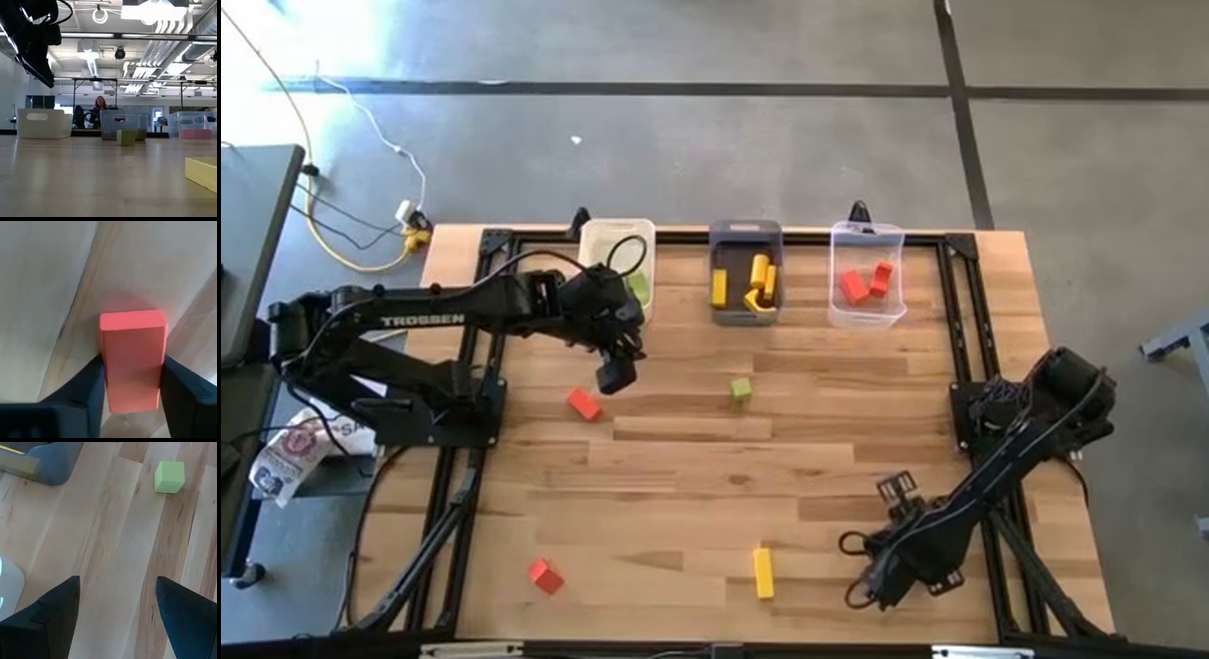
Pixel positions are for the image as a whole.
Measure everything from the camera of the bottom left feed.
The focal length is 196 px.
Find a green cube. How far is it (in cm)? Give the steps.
Location: (169, 476)
Opposite edges: (169, 461), (169, 493)
Apparent size = 493 - 461 = 32 px
True size: about 4.0 cm
Distance from the camera = focal length * true size / apparent size = 196 * 4.0 / 32 = 24.5 cm
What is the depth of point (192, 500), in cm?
27.1
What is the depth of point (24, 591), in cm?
23.3
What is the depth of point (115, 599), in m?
0.23
